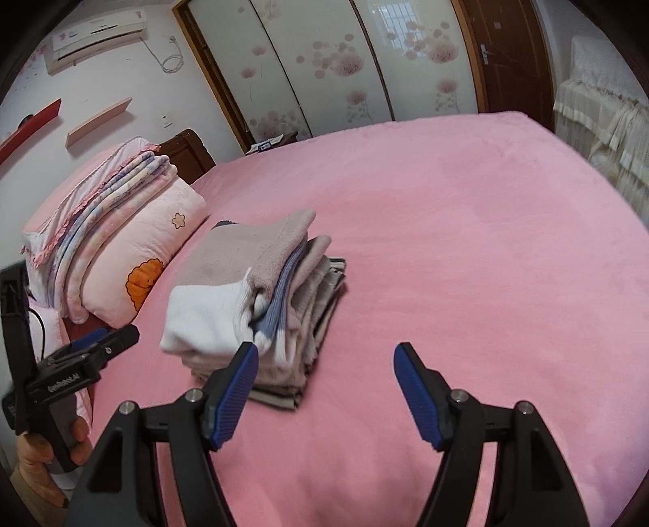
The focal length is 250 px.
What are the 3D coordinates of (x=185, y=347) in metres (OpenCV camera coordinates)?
(-0.189, 0.089, 0.287)

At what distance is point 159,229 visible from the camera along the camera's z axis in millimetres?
702

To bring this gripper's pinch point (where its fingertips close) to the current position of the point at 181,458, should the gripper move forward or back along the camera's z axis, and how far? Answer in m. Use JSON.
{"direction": "back", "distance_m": 0.081}

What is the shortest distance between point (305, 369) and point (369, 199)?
445 mm

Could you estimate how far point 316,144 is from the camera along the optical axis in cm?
113.8

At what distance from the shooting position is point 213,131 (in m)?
1.686

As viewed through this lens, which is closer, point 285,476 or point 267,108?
point 285,476

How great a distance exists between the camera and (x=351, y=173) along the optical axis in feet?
2.472

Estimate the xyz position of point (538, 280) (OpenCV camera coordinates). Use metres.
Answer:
(0.335, -0.001, 0.287)

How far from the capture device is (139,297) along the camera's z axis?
0.643 m

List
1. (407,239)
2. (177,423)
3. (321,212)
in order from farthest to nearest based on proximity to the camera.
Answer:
(321,212) → (407,239) → (177,423)

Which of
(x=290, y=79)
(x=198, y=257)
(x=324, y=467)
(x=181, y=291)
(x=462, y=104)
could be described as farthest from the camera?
(x=290, y=79)

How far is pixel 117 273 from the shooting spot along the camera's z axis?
562 mm

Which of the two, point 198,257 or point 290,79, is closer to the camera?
point 198,257

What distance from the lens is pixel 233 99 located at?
5.573 feet

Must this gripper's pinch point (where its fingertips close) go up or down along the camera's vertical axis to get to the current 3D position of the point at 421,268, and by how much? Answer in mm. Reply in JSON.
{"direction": "up", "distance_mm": 57}

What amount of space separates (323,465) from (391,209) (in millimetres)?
514

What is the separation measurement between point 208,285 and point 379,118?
1.893 m

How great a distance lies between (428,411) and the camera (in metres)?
0.075

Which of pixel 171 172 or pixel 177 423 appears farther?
pixel 171 172

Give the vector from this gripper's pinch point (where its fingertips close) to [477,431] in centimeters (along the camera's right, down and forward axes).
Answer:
(4.8, 1.2, -7.1)

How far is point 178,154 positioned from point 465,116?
171.5 cm

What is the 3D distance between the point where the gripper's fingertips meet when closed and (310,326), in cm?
22.1

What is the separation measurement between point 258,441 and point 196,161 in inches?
69.24

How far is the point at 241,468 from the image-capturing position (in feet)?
0.868

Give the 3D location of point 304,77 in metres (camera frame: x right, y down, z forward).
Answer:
(-0.165, -1.587, 1.451)

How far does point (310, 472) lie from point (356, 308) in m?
0.256
